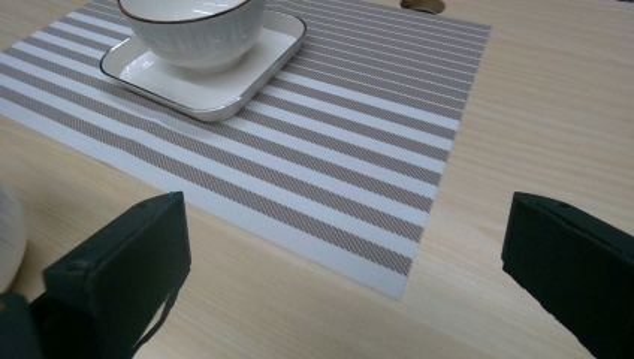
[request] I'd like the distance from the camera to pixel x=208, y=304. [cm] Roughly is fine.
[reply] Close to 18 cm.
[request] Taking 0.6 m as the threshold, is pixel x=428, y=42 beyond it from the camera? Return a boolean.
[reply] False
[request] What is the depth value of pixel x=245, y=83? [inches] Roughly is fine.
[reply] Roughly 11 in from the viewpoint.
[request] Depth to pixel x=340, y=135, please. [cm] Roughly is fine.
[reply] About 25 cm from the camera.
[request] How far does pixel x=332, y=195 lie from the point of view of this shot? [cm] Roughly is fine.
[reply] About 22 cm from the camera.
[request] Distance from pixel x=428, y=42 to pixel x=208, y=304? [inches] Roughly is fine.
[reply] I'd say 12 in.
